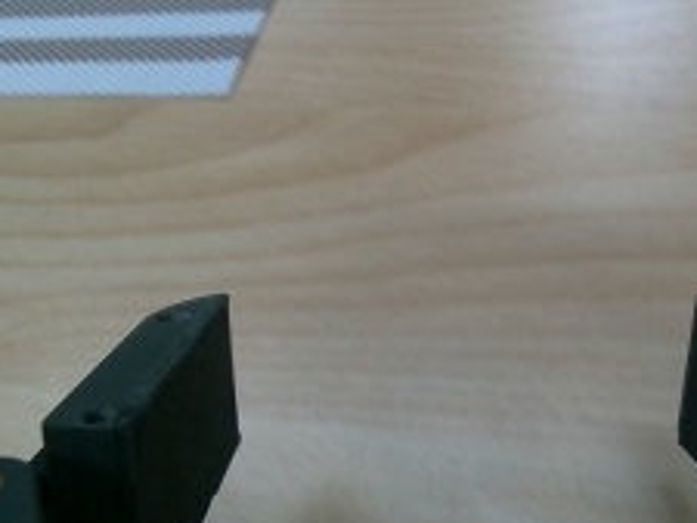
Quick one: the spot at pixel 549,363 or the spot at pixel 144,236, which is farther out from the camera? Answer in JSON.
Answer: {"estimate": "spot at pixel 144,236"}
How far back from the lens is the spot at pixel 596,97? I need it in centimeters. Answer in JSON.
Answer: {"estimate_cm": 16.1}
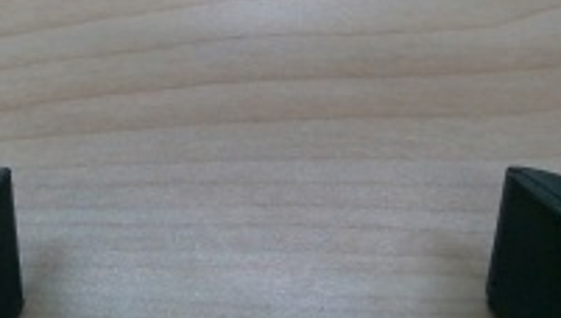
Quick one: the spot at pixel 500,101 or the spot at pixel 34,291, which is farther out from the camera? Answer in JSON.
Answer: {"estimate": "spot at pixel 500,101"}
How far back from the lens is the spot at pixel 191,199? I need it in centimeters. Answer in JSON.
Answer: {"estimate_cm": 11.0}
